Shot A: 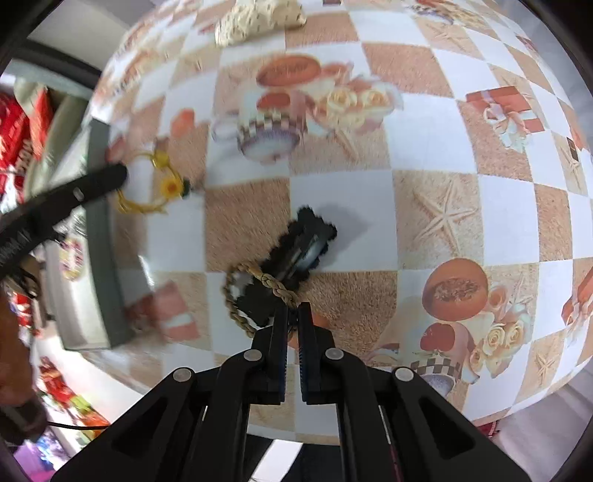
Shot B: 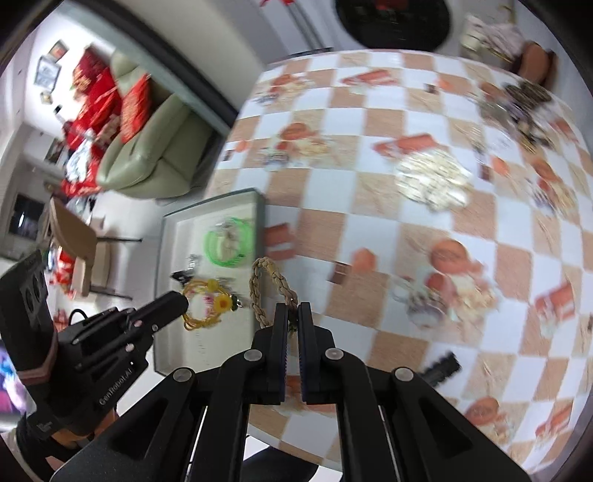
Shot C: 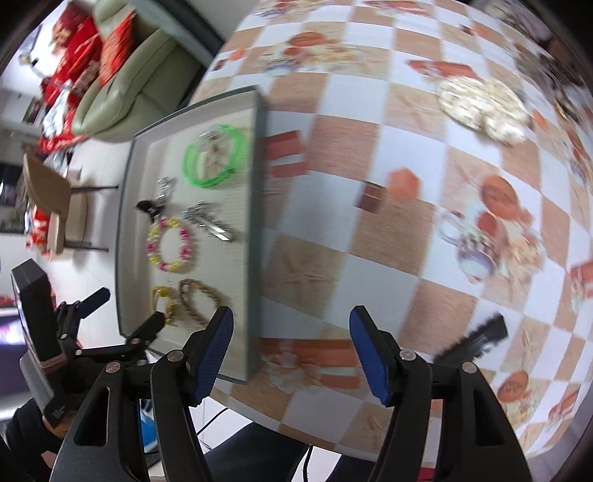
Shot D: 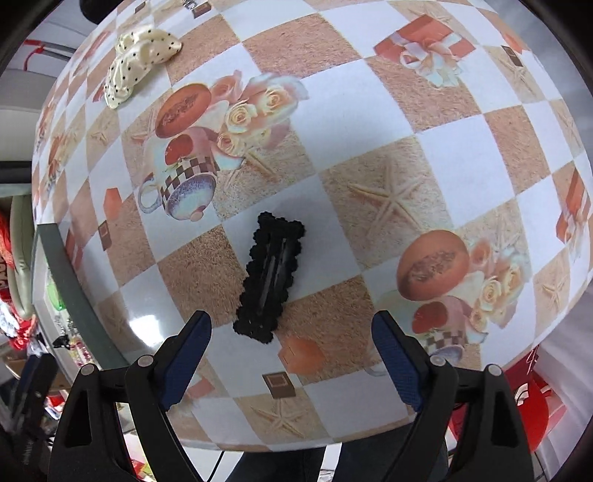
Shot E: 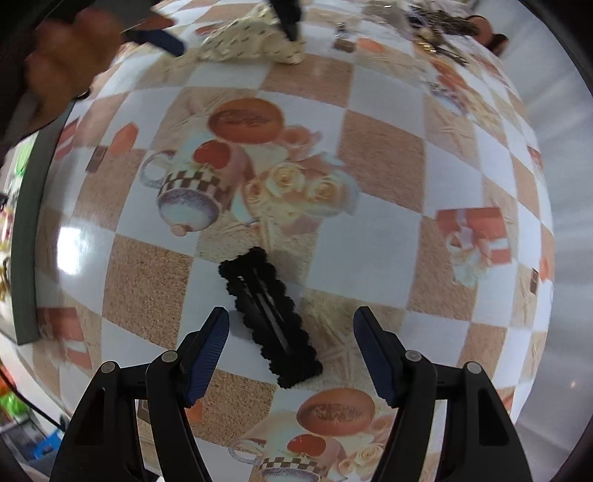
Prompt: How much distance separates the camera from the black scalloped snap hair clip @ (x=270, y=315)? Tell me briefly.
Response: The black scalloped snap hair clip @ (x=270, y=315) sits about 12.1 centimeters away.

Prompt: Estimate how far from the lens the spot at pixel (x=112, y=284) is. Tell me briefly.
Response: Looks like 12.2 centimeters.

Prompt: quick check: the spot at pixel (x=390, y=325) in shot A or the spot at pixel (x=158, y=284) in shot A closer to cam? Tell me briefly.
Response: The spot at pixel (x=390, y=325) in shot A is closer.

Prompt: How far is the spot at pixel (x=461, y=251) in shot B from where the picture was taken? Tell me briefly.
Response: The spot at pixel (x=461, y=251) in shot B sits about 21.1 centimeters away.

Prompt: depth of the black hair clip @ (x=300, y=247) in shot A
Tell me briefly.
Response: Close to 13.4 centimeters.

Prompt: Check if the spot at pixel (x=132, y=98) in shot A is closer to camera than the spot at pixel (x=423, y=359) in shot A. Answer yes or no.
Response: no

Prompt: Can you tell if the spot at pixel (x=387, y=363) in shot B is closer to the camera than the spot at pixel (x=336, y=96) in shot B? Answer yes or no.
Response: yes

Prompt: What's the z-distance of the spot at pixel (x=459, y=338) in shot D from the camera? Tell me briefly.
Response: Estimated at 11.9 centimeters.

